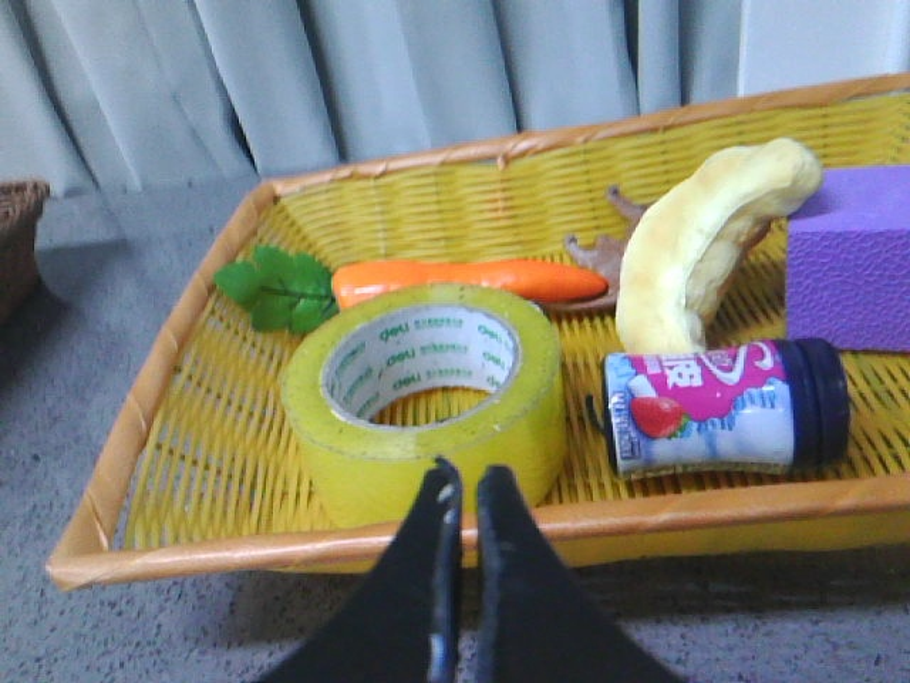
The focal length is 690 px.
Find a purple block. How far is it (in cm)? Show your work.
Position in the image: (853, 256)
Endpoints: (848, 170), (848, 349)
Size in pixels = 349 - 170 = 179 px
Physical size: about 8.0 cm
Distance = focal length * physical size / size in pixels = 690 * 8.0 / 179 = 30.8 cm
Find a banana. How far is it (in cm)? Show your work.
Position in the image: (704, 229)
Endpoints: (653, 204), (737, 263)
Size in pixels = sqrt((737 - 653)^2 + (263 - 204)^2) = 103 px
Physical size: about 5.0 cm
Distance = focal length * physical size / size in pixels = 690 * 5.0 / 103 = 33.5 cm
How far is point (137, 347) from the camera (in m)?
0.424
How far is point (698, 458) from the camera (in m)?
0.243
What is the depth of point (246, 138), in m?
0.618
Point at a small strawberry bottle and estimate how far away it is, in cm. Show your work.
Position in the image: (718, 406)
Endpoints: (724, 349), (729, 470)
Size in pixels = sqrt((729 - 724)^2 + (470 - 349)^2) = 121 px
Physical size: about 4.3 cm
Distance = focal length * physical size / size in pixels = 690 * 4.3 / 121 = 24.5 cm
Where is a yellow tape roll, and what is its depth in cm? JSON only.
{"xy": [424, 392], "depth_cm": 33.6}
